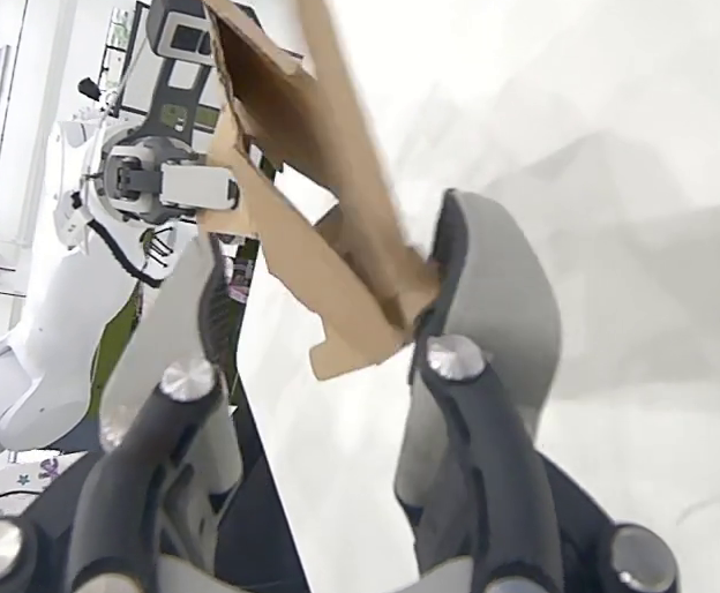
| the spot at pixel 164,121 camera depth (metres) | 0.372 |
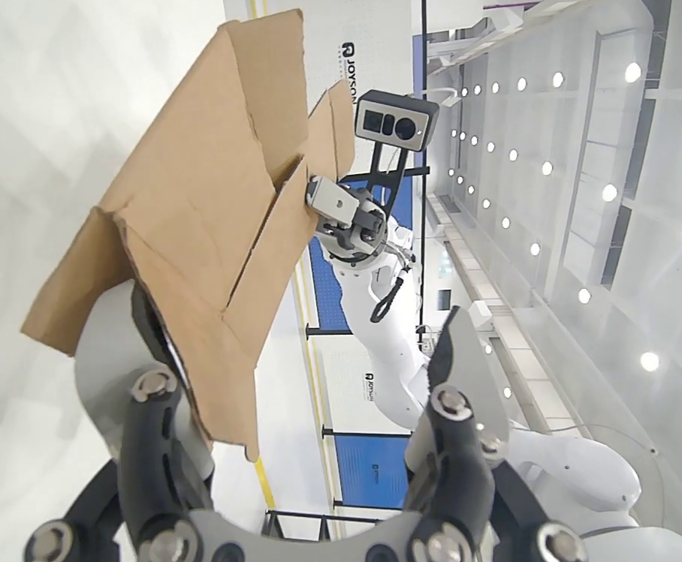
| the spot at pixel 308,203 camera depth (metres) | 0.242 |
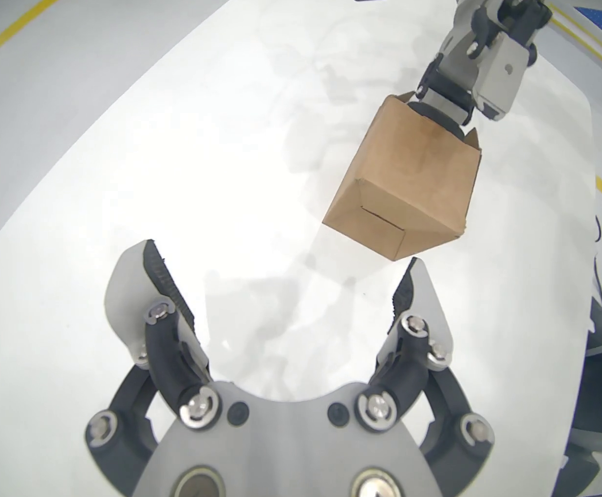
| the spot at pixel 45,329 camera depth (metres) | 0.152 |
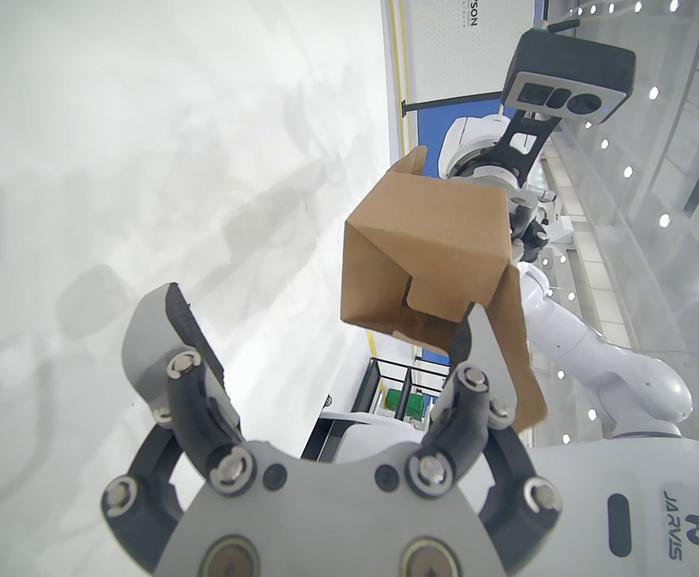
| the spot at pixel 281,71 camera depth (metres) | 0.226 |
